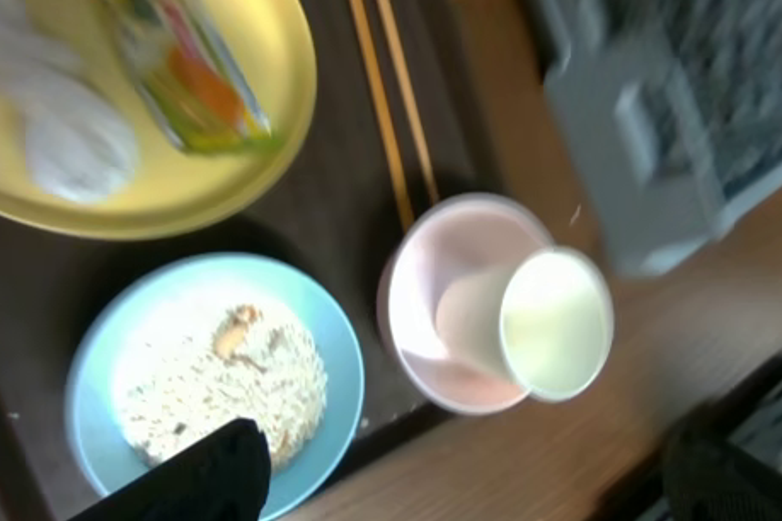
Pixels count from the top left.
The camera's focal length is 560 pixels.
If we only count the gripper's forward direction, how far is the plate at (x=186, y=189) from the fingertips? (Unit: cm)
About 19.3 cm along the axis.

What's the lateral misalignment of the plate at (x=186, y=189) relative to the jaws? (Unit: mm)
Roughly 141 mm to the left for the plate at (x=186, y=189).

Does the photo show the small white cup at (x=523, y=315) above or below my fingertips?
The small white cup at (x=523, y=315) appears above the fingertips in the photo.

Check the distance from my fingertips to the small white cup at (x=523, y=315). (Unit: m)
0.257 m from the fingertips.

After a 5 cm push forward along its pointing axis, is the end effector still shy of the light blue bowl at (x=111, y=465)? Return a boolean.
True

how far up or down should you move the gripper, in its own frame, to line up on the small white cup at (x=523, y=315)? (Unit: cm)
The gripper's vertical error to the small white cup at (x=523, y=315), expressed in its own frame, is 11.5 cm down.

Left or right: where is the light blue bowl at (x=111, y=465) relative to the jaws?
Left, as far as I can tell.

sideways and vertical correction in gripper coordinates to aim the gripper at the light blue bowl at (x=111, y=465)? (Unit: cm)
In the tool frame, pointing the fingers straight at the light blue bowl at (x=111, y=465) calls for a shift of 14.8 cm to the left and 10.7 cm down.

